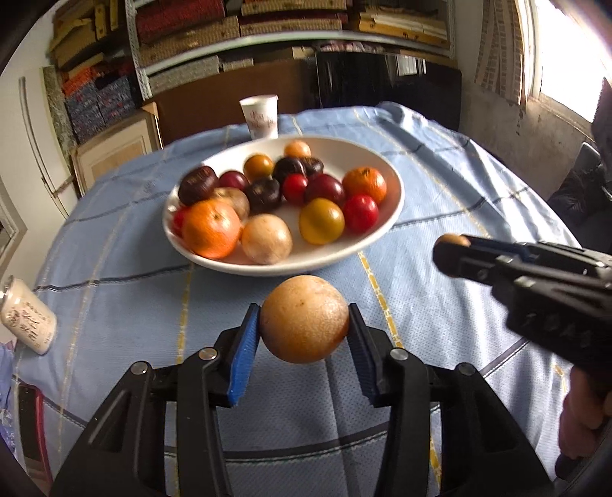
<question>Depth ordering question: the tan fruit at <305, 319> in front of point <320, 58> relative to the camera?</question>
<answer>Yes.</answer>
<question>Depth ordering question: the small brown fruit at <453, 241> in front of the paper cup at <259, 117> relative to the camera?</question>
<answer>Yes.</answer>
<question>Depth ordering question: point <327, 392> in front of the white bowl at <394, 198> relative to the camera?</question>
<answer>Yes.</answer>
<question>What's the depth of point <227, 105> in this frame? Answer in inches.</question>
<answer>39.5 inches.</answer>
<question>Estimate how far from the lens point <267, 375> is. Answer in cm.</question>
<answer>13.9 centimeters.</answer>
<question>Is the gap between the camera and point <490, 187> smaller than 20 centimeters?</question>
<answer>No.</answer>
